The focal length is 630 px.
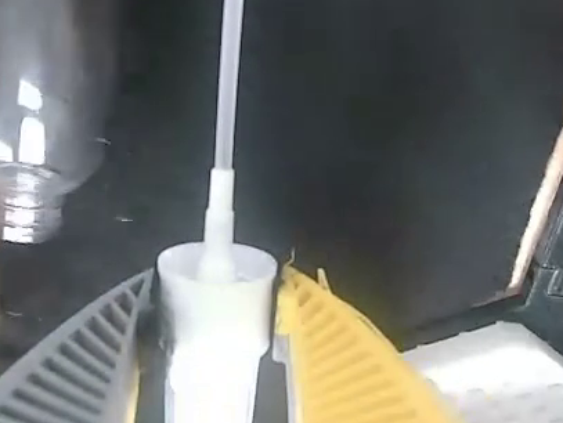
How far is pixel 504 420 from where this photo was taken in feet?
0.803

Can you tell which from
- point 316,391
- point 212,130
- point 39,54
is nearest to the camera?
point 316,391

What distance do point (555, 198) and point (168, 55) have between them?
0.140m

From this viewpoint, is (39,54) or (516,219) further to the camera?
(516,219)

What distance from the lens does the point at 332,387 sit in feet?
0.332

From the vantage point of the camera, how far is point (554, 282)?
0.782 ft

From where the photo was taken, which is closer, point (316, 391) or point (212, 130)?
point (316, 391)

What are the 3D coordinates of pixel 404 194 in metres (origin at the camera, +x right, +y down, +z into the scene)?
(0.042, -0.006, 0.220)

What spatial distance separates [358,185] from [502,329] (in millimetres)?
82

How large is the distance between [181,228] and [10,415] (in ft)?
0.451

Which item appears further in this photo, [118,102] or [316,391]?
[118,102]

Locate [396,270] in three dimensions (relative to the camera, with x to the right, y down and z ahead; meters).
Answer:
(0.042, 0.021, 0.232)

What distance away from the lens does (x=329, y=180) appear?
8.57 inches

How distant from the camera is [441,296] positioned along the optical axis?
238mm

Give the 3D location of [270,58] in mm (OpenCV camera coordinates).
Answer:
(-4, -49, 202)

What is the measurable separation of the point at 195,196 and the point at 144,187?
0.060ft

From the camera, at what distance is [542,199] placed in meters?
0.224

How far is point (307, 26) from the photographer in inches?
7.80

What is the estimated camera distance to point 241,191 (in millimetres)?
219

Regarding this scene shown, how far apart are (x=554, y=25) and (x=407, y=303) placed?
4.19 inches

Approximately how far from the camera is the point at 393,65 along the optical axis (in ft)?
0.666

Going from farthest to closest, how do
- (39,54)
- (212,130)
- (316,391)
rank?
(212,130) > (39,54) > (316,391)

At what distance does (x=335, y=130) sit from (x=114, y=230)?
8.6 cm
